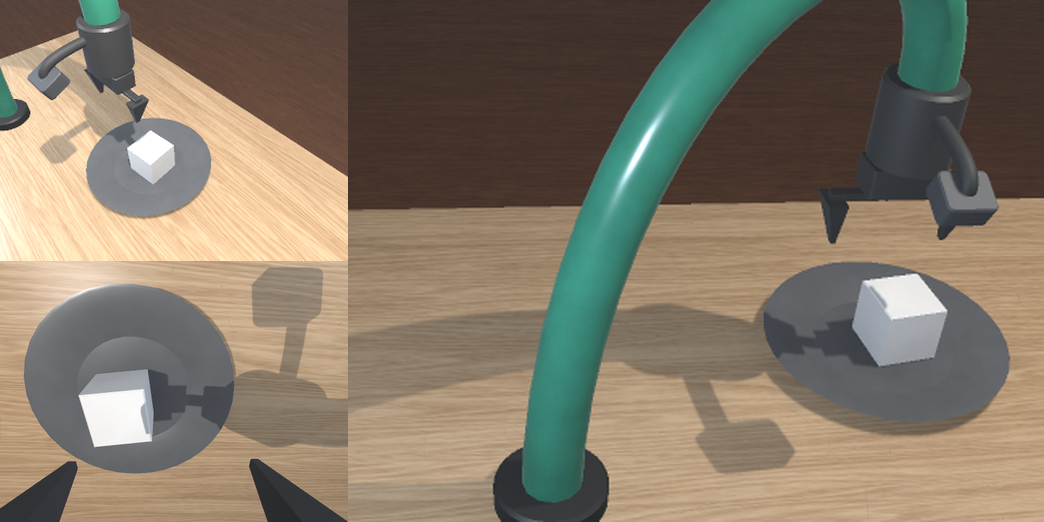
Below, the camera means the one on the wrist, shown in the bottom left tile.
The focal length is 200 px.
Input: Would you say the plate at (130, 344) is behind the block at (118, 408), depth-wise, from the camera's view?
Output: Yes.
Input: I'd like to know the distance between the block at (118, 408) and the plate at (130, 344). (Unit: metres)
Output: 0.076 m.
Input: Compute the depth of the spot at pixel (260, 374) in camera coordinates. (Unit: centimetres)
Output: 25.4 cm.
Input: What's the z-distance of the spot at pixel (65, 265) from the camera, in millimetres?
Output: 195 mm.
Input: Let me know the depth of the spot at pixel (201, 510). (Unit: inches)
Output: 14.0 in.
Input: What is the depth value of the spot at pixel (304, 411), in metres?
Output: 0.281 m.
